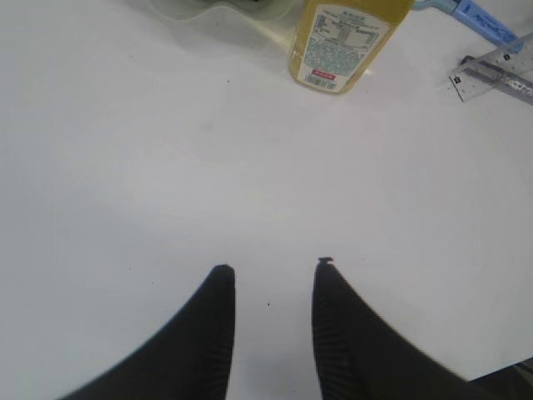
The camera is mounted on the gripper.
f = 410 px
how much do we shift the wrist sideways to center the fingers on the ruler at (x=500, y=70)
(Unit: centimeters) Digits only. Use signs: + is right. 19.4
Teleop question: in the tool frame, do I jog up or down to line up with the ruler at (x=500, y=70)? up
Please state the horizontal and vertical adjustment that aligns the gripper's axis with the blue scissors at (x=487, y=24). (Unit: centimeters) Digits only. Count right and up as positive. [18.7, 7.5]
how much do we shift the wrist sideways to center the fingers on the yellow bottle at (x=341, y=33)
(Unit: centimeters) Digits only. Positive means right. 4.3
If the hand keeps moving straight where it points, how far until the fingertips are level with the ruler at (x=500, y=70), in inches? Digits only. 10.3
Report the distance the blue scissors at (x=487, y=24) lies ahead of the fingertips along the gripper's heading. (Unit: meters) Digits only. 0.285
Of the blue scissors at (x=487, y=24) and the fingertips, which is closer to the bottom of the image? the fingertips
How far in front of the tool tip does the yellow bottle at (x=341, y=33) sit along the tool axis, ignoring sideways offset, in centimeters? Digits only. 16.8
